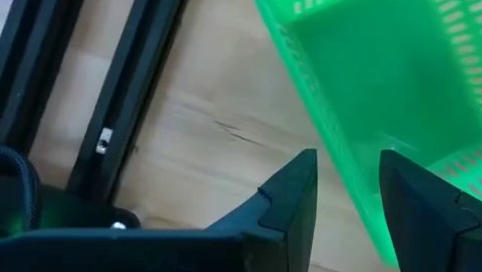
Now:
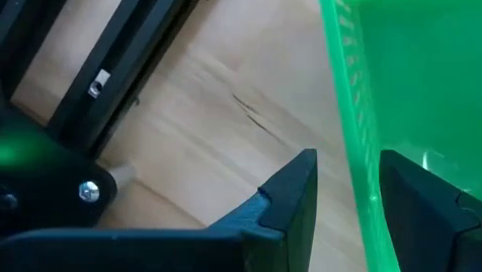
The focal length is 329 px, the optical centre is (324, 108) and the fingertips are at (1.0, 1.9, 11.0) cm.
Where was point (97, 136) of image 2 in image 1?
[111, 186]
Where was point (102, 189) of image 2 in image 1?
[128, 225]
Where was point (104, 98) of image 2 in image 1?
[112, 151]
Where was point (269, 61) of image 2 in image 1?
[237, 86]
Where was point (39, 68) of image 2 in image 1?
[42, 149]
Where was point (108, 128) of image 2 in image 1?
[118, 177]
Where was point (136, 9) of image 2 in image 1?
[122, 73]
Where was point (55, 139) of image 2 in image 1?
[76, 198]
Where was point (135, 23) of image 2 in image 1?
[124, 84]
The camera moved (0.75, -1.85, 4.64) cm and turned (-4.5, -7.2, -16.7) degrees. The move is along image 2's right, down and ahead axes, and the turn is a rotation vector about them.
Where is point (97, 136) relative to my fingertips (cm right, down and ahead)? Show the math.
In image 1: (111, 186)
Lens distortion: small
Corrected for the turn = (111, 186) rotated by (4.5, 7.2, 16.7) degrees = (158, 102)
Shift in x = 158 - 97 = 61 px
Pixels from centre = 158 - 324 = -166 px
Depth = (focal length * move right - pixels from centre * move ahead) / shift = (329 * 0.75 - (-166) * 4.64) / 61 = (246.75 - (-770.24)) / 61 = 1016.99 / 61 = 16.7 cm
Right of the camera = (x - centre x) * depth / focal length = (97 - 324) * 16.7 / 329 = -11.5 cm
Down from the camera = (y - centre y) * depth / focal length = (136 - 108) * 16.7 / 329 = 1.4 cm
From the fingertips = (right, down, depth) - fingertips = (-11.5, 1.4, 16.7) - (1.0, 1.9, 11.0) = (-12.5, -0.5, 5.7) cm
Between the fingers? no
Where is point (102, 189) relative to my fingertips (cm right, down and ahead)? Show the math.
In image 1: (128, 225)
Lens distortion: small
Corrected for the turn = (128, 225) rotated by (4.5, 7.2, 16.7) degrees = (164, 140)
Shift in x = 164 - 102 = 62 px
Pixels from centre = 164 - 324 = -160 px
Depth = (focal length * move right - pixels from centre * move ahead) / shift = (329 * 0.75 - (-160) * 4.64) / 62 = (246.75 - (-742.4)) / 62 = 989.15 / 62 = 16.0 cm
Right of the camera = (x - centre x) * depth / focal length = (102 - 324) * 16.0 / 329 = -10.8 cm
Down from the camera = (y - centre y) * depth / focal length = (189 - 108) * 16.0 / 329 = 3.9 cm
From the fingertips = (right, down, depth) - fingertips = (-10.8, 3.9, 16.0) - (1.0, 1.9, 11.0) = (-11.8, 2.0, 5.0) cm
Between the fingers? no
